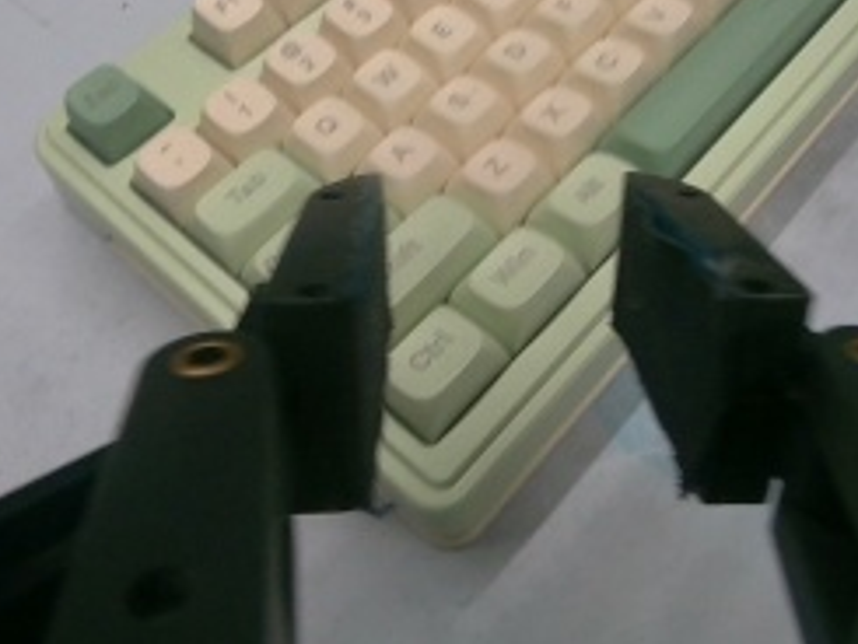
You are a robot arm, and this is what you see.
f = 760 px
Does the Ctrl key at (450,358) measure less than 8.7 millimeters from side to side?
No
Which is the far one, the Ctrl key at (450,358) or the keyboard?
keyboard
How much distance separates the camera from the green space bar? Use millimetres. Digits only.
158
